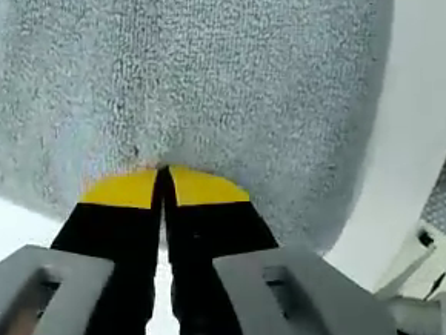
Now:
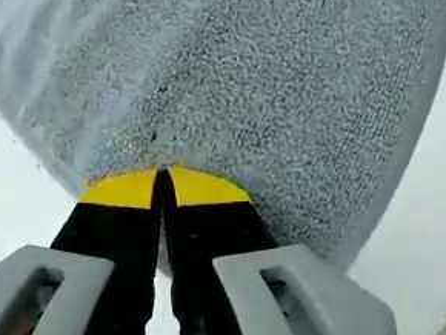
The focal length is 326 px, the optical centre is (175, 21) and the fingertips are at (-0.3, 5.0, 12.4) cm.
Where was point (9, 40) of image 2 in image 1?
out of view
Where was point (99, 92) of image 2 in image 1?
[50, 124]
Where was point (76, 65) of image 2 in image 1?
[7, 103]
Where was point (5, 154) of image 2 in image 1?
out of view
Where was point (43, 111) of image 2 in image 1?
[3, 162]
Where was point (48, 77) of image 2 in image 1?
out of view
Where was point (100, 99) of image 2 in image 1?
[56, 130]
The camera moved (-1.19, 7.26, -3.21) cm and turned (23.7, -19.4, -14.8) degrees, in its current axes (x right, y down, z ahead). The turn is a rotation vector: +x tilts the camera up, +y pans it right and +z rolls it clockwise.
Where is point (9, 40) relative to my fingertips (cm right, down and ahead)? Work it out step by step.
Same point in image 1: out of view, so can't triangulate
Depth: about 22.7 cm
Right of the camera: about -12.7 cm
Down from the camera: about 1.5 cm
Offset = (right, down, depth) - fingertips = (-12.7, 1.5, 22.7) - (-0.3, 5.0, 12.4) = (-12.4, -3.5, 10.3) cm
Between the fingers? no
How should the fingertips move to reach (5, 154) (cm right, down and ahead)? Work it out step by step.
Same point in image 1: out of view, so can't triangulate
Depth: about 17.4 cm
Right of the camera: about -10.8 cm
Down from the camera: about 8.4 cm
Offset = (right, down, depth) - fingertips = (-10.8, 8.4, 17.4) - (-0.3, 5.0, 12.4) = (-10.5, 3.4, 5.0) cm
Between the fingers? no
